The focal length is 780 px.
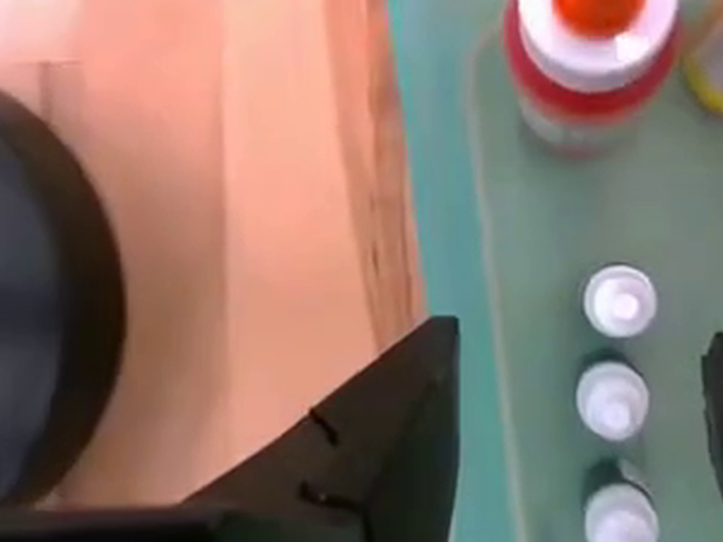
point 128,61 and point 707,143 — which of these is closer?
point 707,143

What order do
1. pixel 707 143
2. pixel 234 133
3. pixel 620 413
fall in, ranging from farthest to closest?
pixel 234 133 → pixel 707 143 → pixel 620 413

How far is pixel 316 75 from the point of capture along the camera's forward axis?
235 millimetres

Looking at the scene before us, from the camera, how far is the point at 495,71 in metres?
0.221

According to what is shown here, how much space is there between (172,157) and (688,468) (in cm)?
17.6

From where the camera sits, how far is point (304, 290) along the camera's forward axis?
0.237 m

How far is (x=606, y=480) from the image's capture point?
0.702ft

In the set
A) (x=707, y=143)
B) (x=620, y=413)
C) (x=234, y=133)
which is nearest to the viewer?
(x=620, y=413)

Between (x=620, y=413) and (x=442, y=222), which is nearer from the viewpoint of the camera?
(x=620, y=413)

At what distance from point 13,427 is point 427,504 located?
16.8cm

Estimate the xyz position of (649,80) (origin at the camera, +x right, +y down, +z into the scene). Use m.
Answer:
(0.054, -0.036, 0.137)

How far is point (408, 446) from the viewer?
0.244ft

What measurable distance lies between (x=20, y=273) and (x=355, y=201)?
0.089m

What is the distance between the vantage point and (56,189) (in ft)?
0.770

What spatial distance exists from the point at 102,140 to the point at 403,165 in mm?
92

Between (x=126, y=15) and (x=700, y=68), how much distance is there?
17.0cm

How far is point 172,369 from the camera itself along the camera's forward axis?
24.8 cm

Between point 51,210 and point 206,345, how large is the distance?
56 millimetres

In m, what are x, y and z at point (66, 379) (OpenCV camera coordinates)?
(-0.075, 0.028, 0.226)

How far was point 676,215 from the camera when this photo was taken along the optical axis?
0.210m

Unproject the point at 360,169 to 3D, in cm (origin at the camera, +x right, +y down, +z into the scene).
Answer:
(0.1, -3.0, 23.2)

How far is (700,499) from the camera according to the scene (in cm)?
21.1

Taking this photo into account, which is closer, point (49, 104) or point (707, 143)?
point (707, 143)
